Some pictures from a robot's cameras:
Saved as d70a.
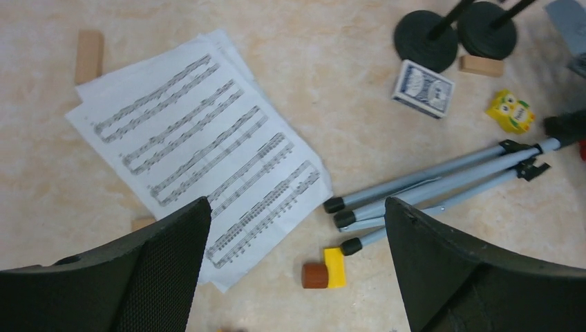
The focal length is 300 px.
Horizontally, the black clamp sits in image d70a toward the right.
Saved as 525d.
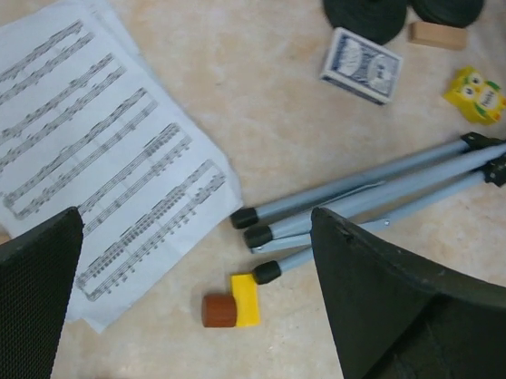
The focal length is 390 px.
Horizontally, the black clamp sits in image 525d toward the right.
